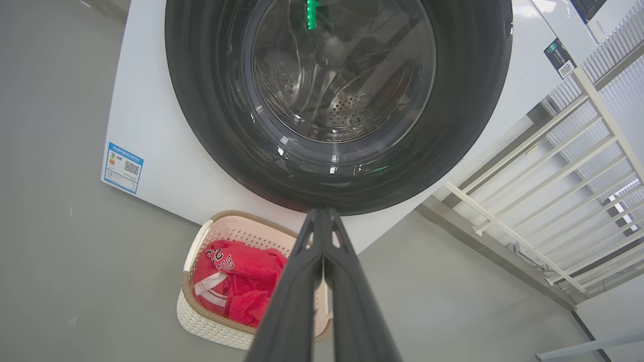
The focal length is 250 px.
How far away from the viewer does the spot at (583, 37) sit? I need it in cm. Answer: The camera is 34.5 cm from the spot at (583, 37).
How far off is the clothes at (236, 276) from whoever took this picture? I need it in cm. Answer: It's about 47.9 cm away.
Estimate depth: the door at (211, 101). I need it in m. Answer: The camera is 0.380 m from the door at (211, 101).
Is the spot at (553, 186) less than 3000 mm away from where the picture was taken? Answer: yes
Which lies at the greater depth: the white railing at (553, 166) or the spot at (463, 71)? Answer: Probably the white railing at (553, 166).
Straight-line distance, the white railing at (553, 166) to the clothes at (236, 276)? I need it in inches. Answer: Close to 78.4 in.
